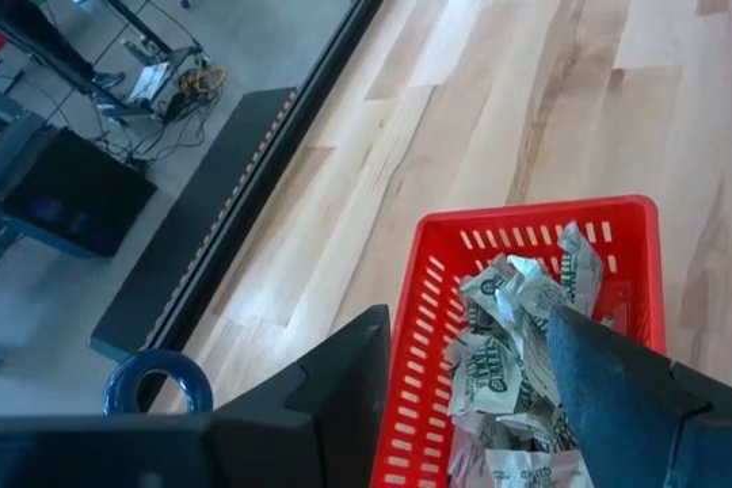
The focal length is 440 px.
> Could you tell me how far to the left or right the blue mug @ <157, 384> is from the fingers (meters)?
0.223 meters left
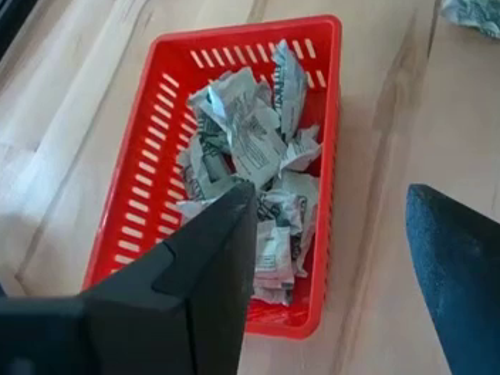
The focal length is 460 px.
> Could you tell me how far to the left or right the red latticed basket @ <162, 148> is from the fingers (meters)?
0.083 meters left
